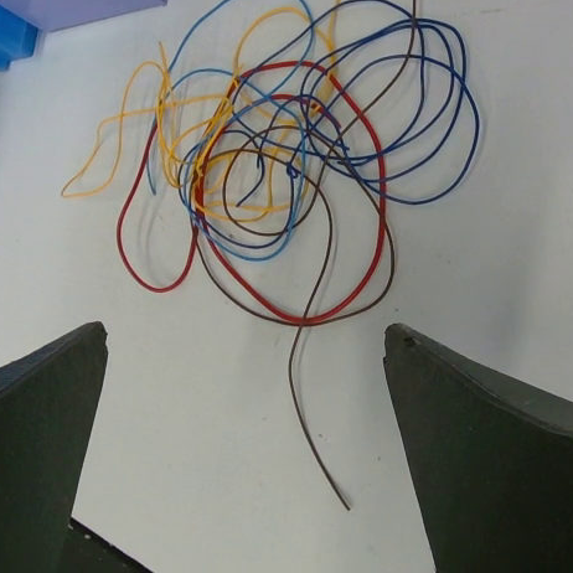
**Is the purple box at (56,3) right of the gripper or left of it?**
left

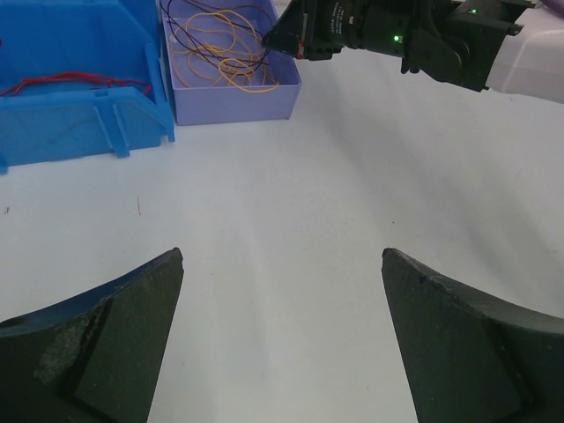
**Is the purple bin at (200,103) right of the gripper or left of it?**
left

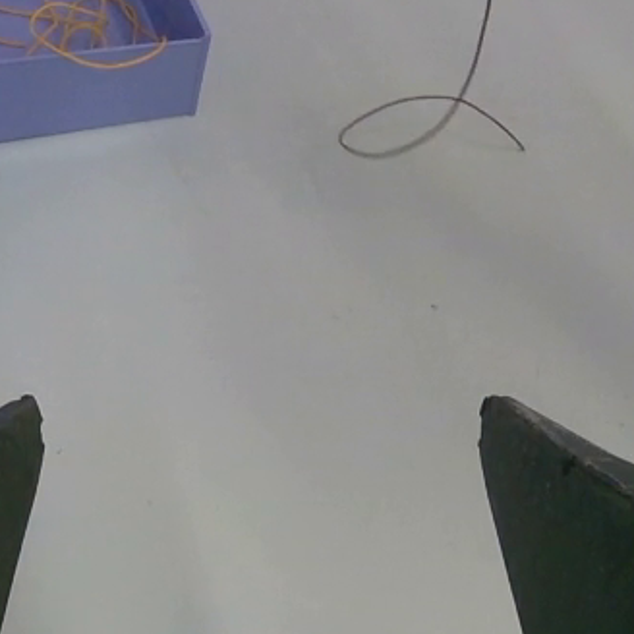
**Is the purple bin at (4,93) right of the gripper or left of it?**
left

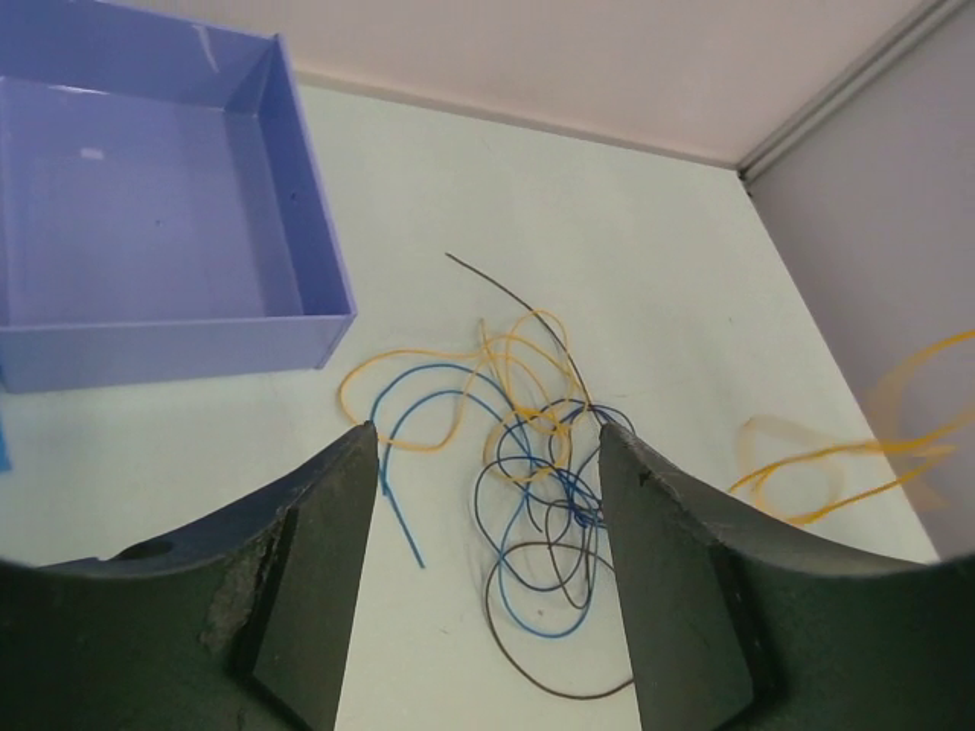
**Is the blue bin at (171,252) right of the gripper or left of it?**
left

